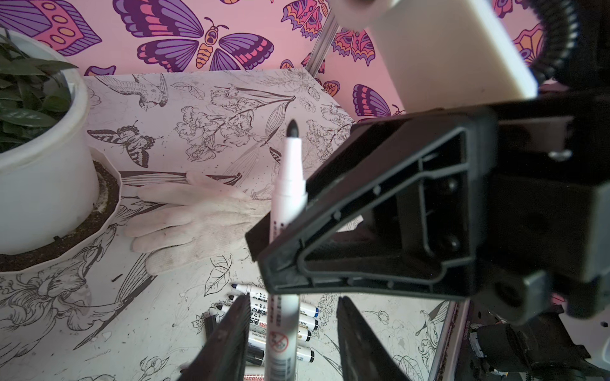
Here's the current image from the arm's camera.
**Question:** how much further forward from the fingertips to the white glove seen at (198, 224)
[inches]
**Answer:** 7.4 in

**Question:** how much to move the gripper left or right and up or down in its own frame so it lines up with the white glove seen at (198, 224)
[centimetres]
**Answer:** 13.7 cm to the left, then 9.5 cm down

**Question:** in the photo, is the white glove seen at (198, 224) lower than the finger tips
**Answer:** no

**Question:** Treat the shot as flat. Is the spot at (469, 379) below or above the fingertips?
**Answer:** below

